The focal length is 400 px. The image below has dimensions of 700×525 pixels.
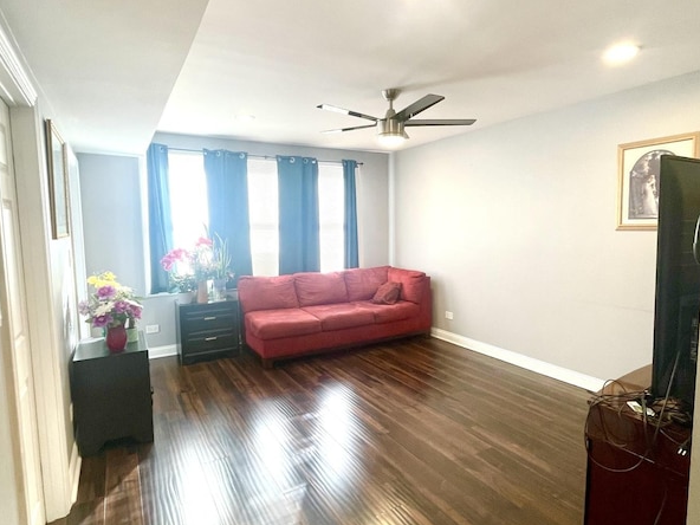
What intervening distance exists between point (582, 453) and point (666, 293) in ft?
6.07

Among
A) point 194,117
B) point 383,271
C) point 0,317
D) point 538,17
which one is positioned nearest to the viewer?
point 0,317

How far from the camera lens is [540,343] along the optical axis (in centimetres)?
397

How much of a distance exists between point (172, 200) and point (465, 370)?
373cm

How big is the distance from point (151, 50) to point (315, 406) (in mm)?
2668

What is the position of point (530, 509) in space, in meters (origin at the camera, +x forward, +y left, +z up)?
(2.05, -0.93, -1.27)

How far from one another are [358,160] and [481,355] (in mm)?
3074

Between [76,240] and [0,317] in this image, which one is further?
[76,240]

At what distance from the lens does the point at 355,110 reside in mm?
3616

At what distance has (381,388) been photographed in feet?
11.9

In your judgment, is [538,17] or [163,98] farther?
[163,98]

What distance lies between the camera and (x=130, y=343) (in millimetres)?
2780

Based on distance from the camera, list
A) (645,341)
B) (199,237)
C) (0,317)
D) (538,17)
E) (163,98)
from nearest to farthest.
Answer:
(0,317)
(538,17)
(163,98)
(645,341)
(199,237)

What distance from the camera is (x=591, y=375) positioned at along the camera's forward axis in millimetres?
3563

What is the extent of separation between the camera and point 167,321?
458 cm

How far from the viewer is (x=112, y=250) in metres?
4.30

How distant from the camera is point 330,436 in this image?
280 centimetres

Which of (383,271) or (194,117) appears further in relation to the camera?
(383,271)

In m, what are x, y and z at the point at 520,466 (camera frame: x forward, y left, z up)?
(2.42, -1.04, -1.24)

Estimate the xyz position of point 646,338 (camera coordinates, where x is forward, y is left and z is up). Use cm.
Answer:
(318, -236, -61)

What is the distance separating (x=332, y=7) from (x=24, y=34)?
1.27 meters

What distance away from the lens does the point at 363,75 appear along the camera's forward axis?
9.02ft

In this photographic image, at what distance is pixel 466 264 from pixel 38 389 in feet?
13.4
